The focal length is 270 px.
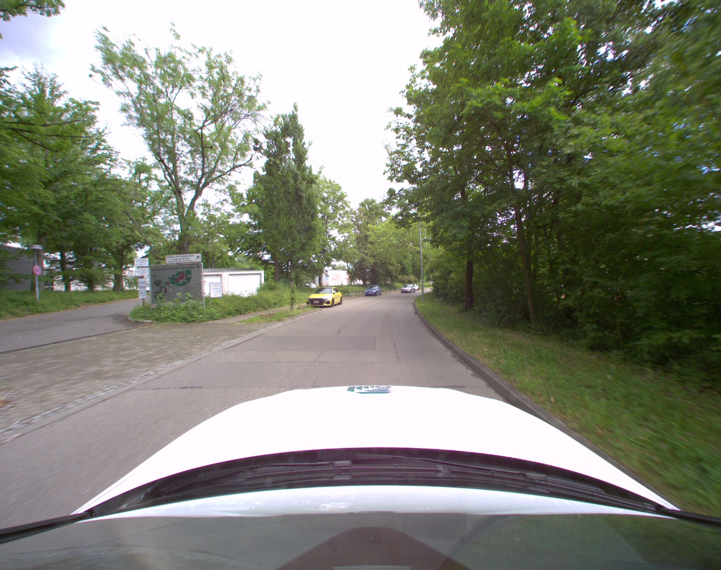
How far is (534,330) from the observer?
752cm

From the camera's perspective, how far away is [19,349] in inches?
289

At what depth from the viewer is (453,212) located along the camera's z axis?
23.3 ft

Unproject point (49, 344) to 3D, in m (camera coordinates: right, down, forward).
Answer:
(-9.38, 1.78, 8.01)

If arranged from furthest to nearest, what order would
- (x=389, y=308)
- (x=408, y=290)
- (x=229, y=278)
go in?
1. (x=408, y=290)
2. (x=229, y=278)
3. (x=389, y=308)

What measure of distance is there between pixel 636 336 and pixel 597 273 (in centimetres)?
130

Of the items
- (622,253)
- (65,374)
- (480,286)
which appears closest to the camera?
(622,253)

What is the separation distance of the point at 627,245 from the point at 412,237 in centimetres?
2678

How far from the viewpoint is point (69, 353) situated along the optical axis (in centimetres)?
664

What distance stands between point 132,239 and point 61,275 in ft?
20.7

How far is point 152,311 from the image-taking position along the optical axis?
42.1ft

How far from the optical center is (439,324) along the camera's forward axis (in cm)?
908

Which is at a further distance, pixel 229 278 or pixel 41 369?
pixel 229 278

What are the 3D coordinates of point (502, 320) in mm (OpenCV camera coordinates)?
(4256, 1126, 8368)

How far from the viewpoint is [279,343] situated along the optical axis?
24.1ft

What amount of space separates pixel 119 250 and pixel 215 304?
80.6 feet

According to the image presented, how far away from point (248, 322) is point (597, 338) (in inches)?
439

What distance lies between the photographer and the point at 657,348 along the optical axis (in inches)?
168

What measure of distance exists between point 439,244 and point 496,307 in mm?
4089

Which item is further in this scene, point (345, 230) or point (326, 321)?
point (345, 230)

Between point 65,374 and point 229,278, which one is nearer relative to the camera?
point 65,374

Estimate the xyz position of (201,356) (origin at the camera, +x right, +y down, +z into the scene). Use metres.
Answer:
(-3.67, 1.61, 6.02)

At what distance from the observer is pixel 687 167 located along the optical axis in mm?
2693
